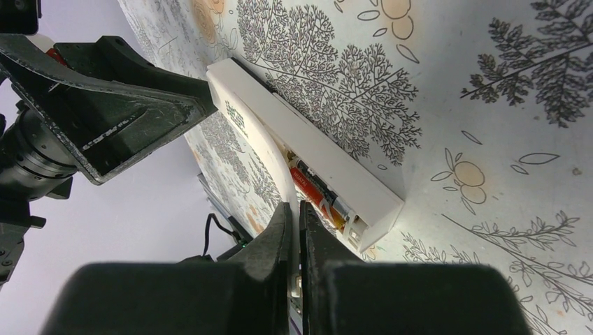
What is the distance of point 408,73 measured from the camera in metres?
0.101

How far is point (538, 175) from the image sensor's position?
82 millimetres

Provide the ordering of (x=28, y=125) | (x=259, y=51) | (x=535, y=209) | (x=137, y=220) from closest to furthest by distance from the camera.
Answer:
(x=535, y=209)
(x=259, y=51)
(x=28, y=125)
(x=137, y=220)

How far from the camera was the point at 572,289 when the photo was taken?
9.0 cm

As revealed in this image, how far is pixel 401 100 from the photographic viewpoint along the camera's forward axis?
109 millimetres

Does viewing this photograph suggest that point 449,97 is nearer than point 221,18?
Yes

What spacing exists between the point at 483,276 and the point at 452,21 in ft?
0.243

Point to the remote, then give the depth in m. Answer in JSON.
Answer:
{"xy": [308, 143], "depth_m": 0.155}

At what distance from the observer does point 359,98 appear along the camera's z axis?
0.416 feet

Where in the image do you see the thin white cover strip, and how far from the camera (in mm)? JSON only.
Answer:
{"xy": [277, 171], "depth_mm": 153}

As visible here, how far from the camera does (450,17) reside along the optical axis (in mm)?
81

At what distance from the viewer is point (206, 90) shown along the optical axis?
25.0 centimetres

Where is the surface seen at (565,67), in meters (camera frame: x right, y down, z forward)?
(0.059, -0.023, 0.066)

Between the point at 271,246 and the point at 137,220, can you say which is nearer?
the point at 271,246

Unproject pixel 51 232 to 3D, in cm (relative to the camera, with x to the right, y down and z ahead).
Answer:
(-51.7, 12.8, 62.3)

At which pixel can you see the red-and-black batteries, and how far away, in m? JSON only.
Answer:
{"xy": [319, 194], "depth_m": 0.147}

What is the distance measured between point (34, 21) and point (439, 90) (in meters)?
0.288

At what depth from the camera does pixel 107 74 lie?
0.795 ft

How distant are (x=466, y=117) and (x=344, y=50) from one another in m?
0.054

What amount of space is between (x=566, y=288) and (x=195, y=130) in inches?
18.53
